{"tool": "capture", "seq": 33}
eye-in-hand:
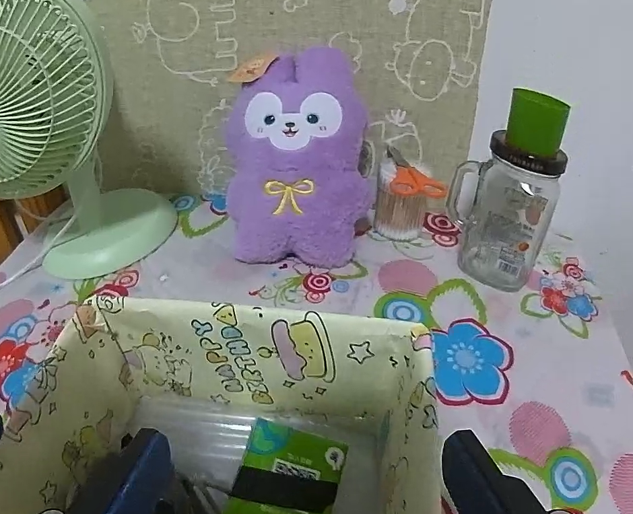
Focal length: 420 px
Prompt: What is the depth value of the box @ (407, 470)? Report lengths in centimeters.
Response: 15.6 cm.

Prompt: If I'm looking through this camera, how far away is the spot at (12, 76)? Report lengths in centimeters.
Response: 22.9 cm.

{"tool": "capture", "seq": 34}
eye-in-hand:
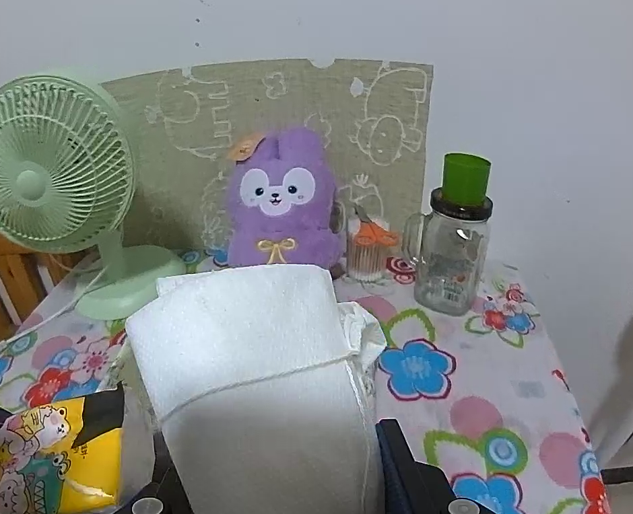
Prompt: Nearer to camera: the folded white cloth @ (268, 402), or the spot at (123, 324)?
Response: The folded white cloth @ (268, 402).

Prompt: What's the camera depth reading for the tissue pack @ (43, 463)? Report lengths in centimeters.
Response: 9.7 cm.

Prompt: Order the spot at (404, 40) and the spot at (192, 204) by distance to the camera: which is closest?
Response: The spot at (404, 40).

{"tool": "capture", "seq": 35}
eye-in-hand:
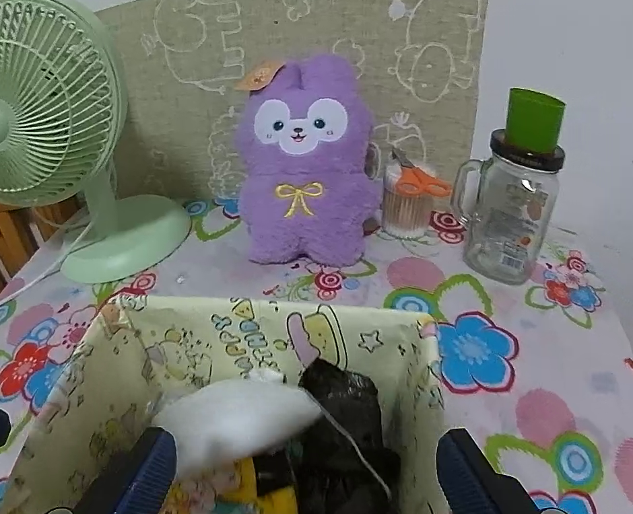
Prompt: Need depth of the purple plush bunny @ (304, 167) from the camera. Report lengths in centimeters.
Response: 38.6 cm.

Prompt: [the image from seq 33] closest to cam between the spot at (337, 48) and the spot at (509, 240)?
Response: The spot at (509, 240).

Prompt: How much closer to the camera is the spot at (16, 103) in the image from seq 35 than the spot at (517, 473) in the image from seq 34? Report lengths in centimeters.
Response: 3.9 cm.

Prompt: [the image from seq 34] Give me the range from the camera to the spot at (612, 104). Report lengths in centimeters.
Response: 45.7 cm.

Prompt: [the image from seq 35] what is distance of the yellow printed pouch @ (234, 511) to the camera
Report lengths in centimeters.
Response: 15.7 cm.

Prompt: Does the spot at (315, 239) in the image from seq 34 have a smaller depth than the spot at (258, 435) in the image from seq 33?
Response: No.

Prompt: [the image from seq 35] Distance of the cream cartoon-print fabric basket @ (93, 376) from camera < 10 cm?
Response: No.

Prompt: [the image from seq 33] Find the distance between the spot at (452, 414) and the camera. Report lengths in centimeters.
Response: 26.8 cm.

